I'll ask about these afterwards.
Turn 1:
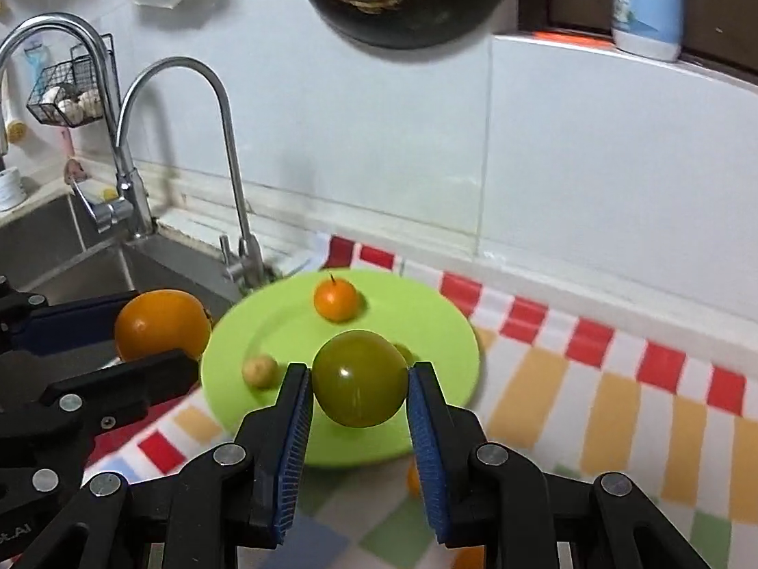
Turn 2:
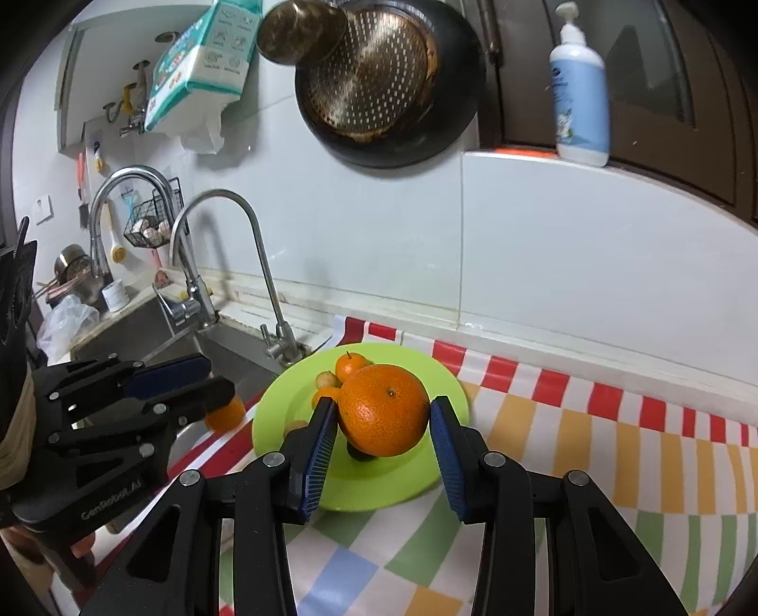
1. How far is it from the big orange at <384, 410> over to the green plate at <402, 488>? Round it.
approx. 14 cm
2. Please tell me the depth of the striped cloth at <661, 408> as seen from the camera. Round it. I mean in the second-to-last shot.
approx. 26 cm
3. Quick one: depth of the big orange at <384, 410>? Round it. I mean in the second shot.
approx. 11 cm
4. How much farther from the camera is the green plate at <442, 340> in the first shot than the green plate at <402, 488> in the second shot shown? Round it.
13 cm
